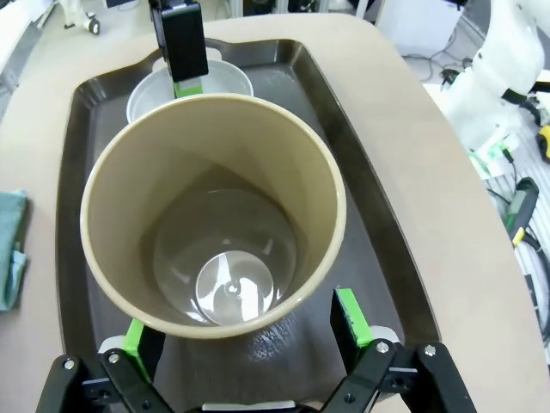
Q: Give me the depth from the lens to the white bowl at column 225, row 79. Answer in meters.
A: ~0.284 m
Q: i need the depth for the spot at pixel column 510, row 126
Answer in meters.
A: ~0.433 m
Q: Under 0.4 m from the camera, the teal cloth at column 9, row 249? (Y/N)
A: Y
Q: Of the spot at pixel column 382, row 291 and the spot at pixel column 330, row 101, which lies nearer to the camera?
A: The spot at pixel column 382, row 291
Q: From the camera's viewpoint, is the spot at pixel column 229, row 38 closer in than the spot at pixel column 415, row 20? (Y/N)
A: Y
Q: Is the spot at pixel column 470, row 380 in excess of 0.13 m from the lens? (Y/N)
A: Y
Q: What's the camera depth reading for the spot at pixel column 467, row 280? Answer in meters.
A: ~0.257 m
